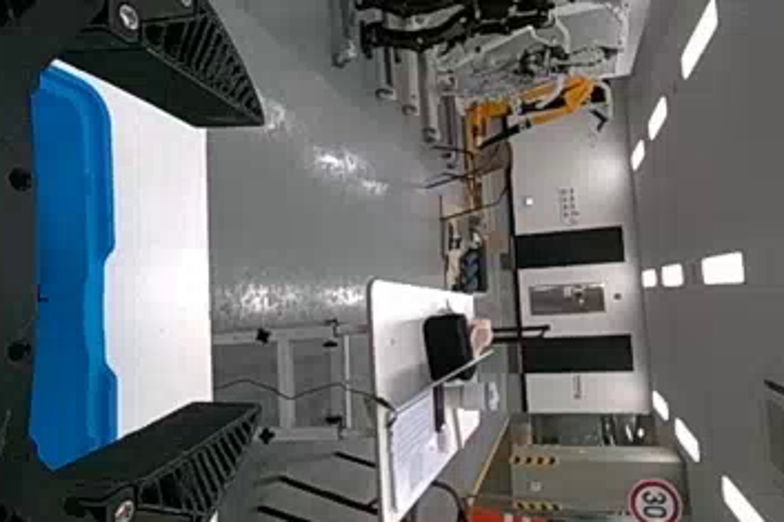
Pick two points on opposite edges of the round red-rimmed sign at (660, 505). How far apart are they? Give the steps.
True span ~ 44.7 cm
Edge pixels: (629, 505), (680, 505)
Span in pixels = 680 - 629 = 51 px
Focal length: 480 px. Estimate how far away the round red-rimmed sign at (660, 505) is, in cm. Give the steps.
Distance = focal length * true span / span in pixels = 480 * 44.7 / 51 = 420.7 cm
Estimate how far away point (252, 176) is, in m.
1.929
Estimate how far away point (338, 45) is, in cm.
273.3
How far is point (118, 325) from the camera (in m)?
0.423
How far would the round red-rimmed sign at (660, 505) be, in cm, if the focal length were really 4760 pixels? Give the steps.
Distance = focal length * true span / span in pixels = 4760 * 44.7 / 51 = 4172.0 cm
